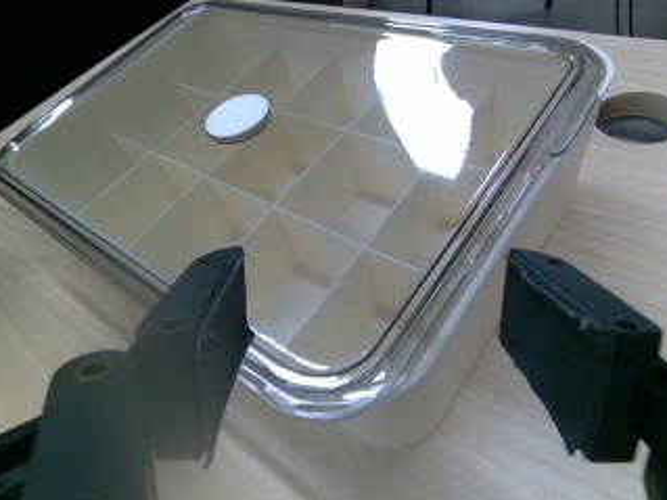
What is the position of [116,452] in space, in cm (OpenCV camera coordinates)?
(-2.4, 2.3, 5.1)

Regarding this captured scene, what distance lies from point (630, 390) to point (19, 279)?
37.7 centimetres

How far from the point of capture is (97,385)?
0.203 ft

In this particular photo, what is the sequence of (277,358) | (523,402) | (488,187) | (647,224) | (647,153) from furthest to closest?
1. (647,153)
2. (647,224)
3. (523,402)
4. (488,187)
5. (277,358)

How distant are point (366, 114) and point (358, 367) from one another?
6.80 inches

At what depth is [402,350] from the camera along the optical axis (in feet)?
0.437

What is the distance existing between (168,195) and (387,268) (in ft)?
0.584

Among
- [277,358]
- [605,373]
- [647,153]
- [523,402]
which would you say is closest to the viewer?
[605,373]

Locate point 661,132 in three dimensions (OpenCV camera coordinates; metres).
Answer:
(0.203, -0.072, 0.278)

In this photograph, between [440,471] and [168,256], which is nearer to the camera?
[440,471]

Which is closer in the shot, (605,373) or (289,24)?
(605,373)

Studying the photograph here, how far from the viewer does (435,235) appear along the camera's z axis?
25.2 cm

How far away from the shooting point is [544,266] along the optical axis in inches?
3.49

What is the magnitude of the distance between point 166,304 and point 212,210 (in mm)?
200

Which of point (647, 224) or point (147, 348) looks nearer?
point (147, 348)

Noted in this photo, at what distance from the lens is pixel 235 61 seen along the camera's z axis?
1.162ft

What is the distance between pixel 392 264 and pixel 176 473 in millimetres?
139

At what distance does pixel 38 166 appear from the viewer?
0.944 ft

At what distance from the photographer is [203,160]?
313 millimetres

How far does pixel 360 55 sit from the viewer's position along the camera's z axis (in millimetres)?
293

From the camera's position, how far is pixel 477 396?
0.197 metres

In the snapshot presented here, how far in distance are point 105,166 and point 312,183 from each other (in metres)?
0.168

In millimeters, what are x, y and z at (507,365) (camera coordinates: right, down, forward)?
(77, 51, 202)
